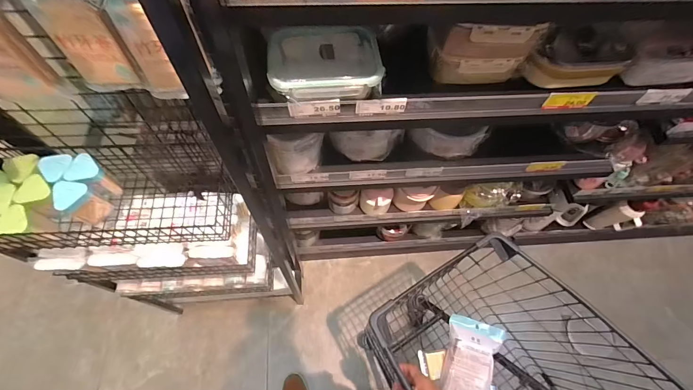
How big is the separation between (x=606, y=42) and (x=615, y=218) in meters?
0.80

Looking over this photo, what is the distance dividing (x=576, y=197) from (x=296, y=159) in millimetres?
842

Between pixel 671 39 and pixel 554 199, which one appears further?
pixel 554 199

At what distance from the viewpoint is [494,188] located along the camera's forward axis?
3.198 ft

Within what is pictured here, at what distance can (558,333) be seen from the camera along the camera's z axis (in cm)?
74.4

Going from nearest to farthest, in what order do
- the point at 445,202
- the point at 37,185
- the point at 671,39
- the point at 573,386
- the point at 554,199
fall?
the point at 37,185 → the point at 671,39 → the point at 573,386 → the point at 445,202 → the point at 554,199

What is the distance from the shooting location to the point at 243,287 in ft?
3.06

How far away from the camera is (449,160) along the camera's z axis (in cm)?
84.8

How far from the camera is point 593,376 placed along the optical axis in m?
0.73

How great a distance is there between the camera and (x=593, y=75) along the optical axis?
0.63 meters

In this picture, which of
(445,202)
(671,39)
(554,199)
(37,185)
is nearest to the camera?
(37,185)

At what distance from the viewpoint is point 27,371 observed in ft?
3.77

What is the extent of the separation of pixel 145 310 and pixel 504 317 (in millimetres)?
1222

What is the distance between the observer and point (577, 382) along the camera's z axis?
0.78 metres

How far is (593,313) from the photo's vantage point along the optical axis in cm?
62.6

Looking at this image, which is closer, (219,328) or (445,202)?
(445,202)

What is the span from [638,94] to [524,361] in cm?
68.3

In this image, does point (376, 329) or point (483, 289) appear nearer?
point (376, 329)

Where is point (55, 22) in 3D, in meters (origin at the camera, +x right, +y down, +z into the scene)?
(-0.301, -0.178, 0.347)

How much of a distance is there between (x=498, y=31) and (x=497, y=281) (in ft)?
1.84

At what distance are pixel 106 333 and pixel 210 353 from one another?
38.0cm

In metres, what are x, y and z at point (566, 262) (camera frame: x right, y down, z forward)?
(0.969, 0.296, 1.476)

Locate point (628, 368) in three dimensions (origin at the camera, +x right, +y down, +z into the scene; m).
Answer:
(0.528, 0.324, 0.628)
